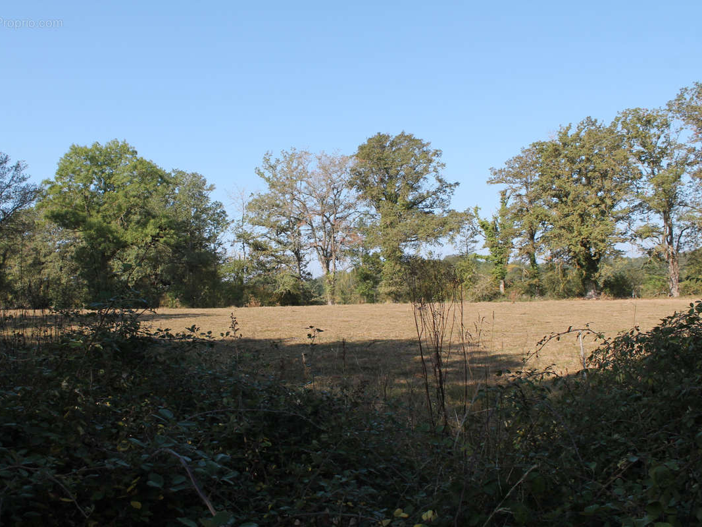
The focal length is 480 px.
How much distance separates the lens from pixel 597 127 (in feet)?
131

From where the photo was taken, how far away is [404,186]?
43777mm

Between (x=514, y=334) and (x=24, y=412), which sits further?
(x=514, y=334)

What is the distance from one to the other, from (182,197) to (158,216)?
570cm

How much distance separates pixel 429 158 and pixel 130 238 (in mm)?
26716

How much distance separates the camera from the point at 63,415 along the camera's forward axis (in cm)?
233

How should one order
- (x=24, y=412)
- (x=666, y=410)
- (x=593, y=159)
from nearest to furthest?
(x=24, y=412)
(x=666, y=410)
(x=593, y=159)

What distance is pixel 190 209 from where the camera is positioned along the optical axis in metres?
44.3

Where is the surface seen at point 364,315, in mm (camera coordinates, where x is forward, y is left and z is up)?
(19450, -524, -2107)

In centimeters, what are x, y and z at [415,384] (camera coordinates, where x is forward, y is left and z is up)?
(638, -85, -159)

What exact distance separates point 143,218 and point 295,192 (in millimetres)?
12597

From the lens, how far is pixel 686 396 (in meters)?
2.70

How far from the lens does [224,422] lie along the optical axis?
2.88 meters

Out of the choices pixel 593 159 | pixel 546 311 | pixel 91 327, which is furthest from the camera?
pixel 593 159

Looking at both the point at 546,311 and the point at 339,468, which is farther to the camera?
the point at 546,311

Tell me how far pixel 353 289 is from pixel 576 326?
93.8 ft

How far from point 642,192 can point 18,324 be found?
42.3 metres

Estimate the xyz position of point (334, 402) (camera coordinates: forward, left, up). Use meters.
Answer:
(3.34, 0.11, -0.96)

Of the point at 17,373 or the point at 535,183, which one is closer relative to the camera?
the point at 17,373

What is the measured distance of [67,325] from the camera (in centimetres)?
538

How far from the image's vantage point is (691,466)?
1744mm

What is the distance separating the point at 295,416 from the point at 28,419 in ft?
4.75

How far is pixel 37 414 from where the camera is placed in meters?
2.28
